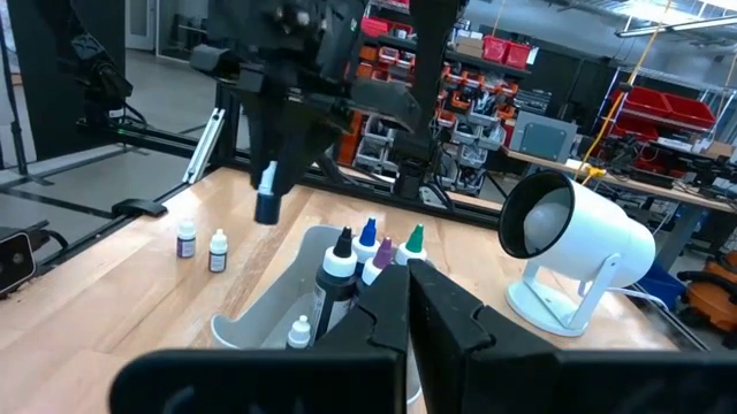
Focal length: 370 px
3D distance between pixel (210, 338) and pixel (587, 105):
5013 millimetres.
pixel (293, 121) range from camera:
264 millimetres.
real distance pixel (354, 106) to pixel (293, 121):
51 millimetres.
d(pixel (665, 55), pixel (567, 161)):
3485 millimetres.
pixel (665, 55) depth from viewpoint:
4346 millimetres.
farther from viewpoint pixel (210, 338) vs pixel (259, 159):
Pixel (210, 338).
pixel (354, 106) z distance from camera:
239 millimetres.
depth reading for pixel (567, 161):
2204 millimetres.
